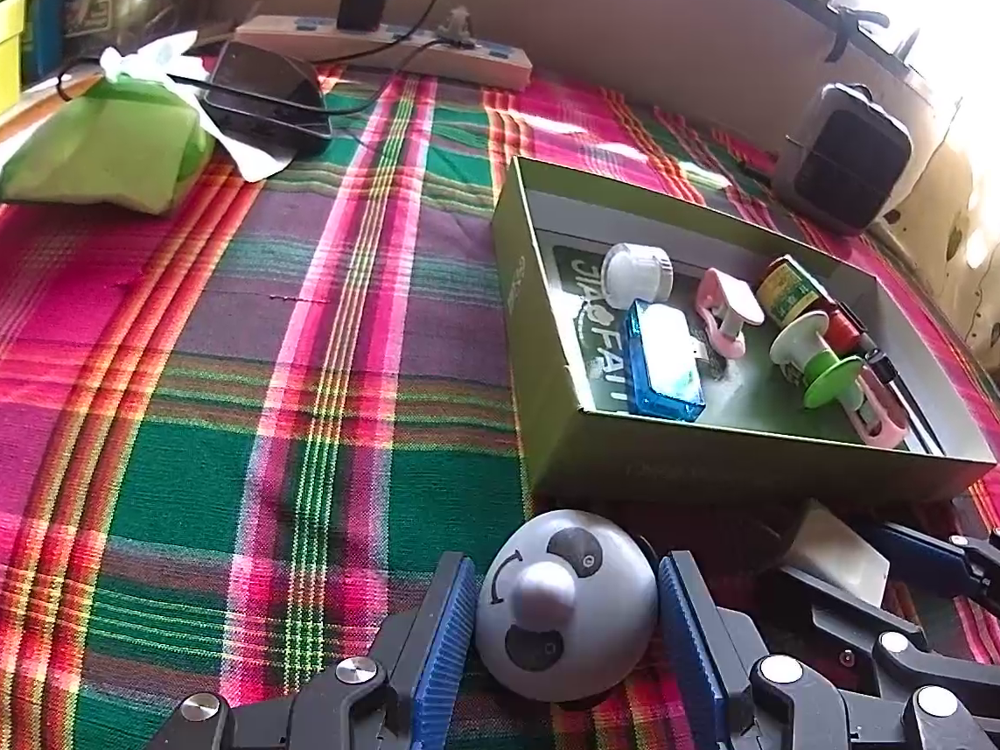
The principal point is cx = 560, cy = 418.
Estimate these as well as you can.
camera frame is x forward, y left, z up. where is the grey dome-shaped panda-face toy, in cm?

(10.5, -0.1, -3.6)

